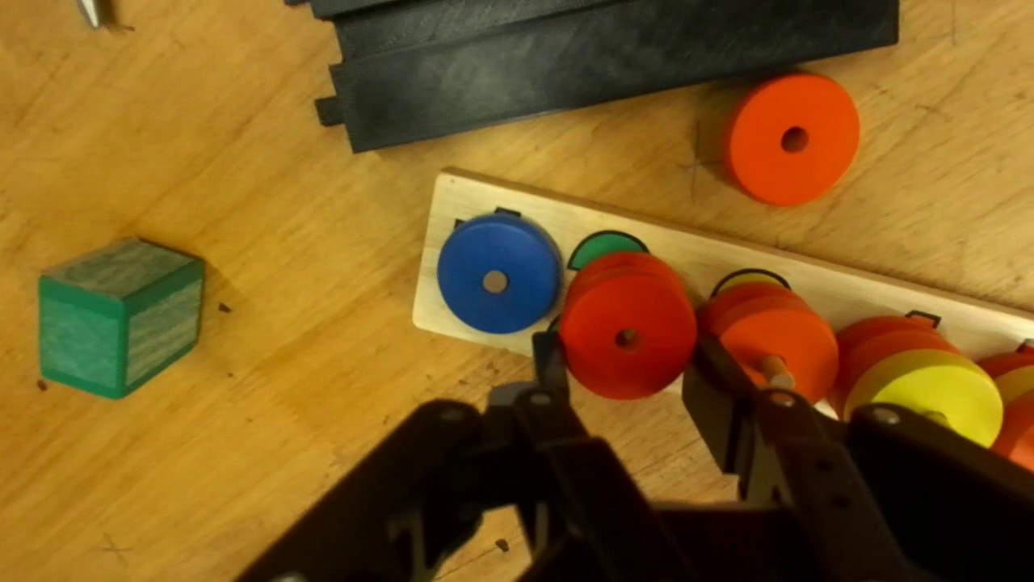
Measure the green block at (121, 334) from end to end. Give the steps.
Real span ≈ 5.2 cm
Edge pixels: (121, 241), (121, 398)
Apparent span = 398 - 241 = 157 px
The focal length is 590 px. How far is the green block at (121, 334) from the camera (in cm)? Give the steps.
Depth = focal length · real span / apparent span = 590 · 5.2 / 157 = 19.5 cm
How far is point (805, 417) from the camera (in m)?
0.120
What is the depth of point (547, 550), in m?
0.089
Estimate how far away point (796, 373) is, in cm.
16.7
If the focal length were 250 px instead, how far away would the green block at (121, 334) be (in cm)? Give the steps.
Depth = focal length · real span / apparent span = 250 · 5.2 / 157 = 8.3 cm
